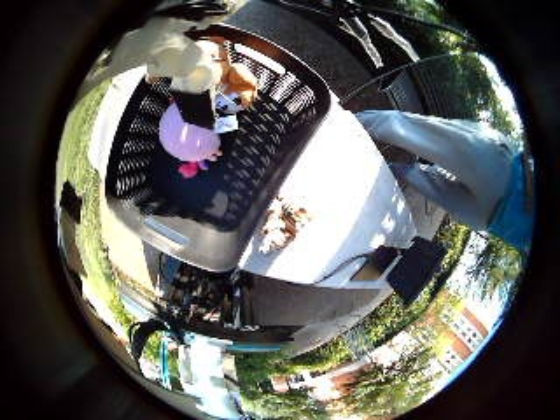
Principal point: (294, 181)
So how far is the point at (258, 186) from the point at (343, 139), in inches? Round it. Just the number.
11
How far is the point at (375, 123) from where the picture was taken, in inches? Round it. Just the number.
19
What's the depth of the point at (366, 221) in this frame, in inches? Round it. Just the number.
19
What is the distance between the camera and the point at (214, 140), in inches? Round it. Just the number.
8
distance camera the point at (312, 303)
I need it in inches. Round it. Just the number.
55
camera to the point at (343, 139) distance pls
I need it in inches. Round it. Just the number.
14
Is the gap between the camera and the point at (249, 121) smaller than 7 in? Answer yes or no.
no
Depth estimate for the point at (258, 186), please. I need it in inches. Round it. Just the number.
11
